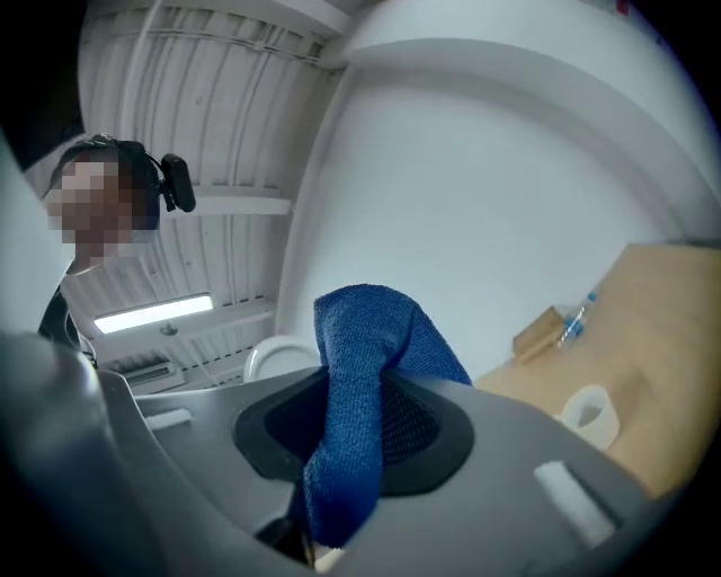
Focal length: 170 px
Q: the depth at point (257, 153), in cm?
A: 114.1
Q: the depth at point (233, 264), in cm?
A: 171.2
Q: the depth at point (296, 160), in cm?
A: 123.9
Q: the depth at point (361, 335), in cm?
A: 9.7
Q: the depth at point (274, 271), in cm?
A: 205.4
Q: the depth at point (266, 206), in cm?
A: 129.0
